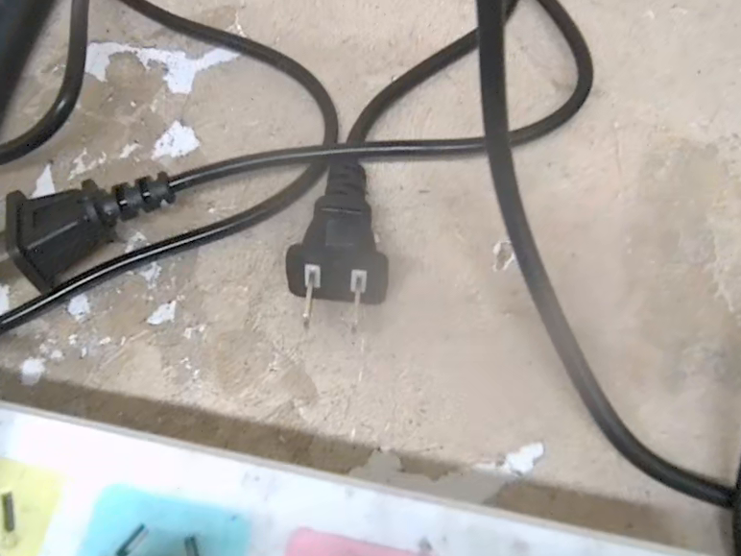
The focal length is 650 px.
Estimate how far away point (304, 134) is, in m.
0.211
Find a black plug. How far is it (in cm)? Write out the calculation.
Location: (334, 260)
Edge pixels: (286, 255), (372, 232)
Size in the image = √((372 − 286)² + (255 − 232)²) = 89 px
True size ≈ 2.4 cm
Depth = focal length × true size ÷ size in the image = 650 × 2.4 ÷ 89 = 17.5 cm
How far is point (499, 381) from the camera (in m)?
0.173
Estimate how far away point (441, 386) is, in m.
0.174
